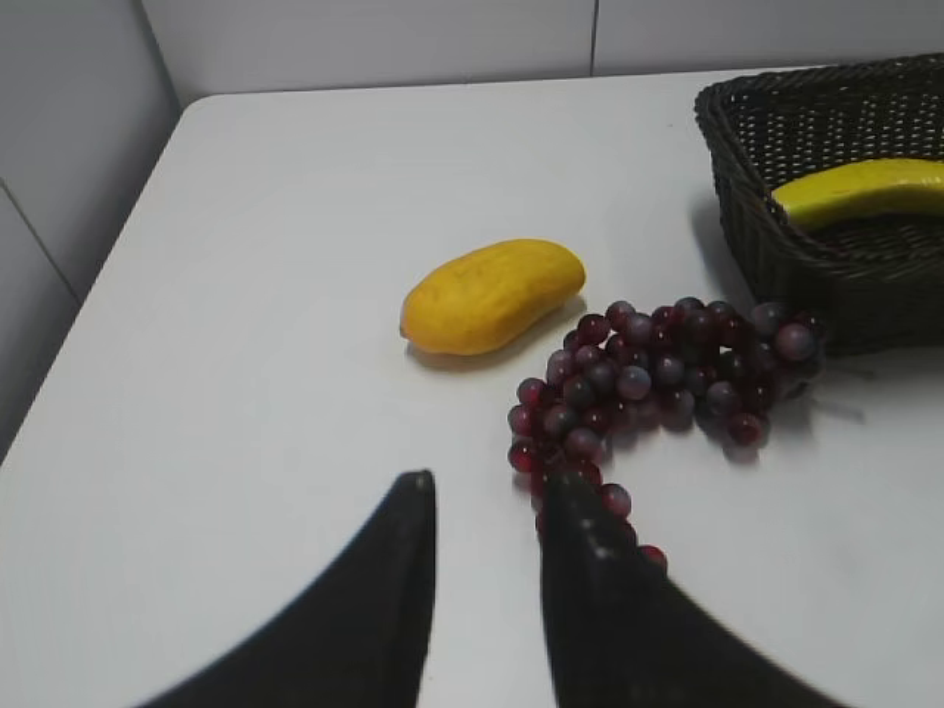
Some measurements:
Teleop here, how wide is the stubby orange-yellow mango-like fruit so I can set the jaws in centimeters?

About 6.0 centimeters

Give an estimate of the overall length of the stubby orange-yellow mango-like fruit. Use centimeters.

About 11.3 centimeters

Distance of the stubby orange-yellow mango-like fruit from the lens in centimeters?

About 41.8 centimeters

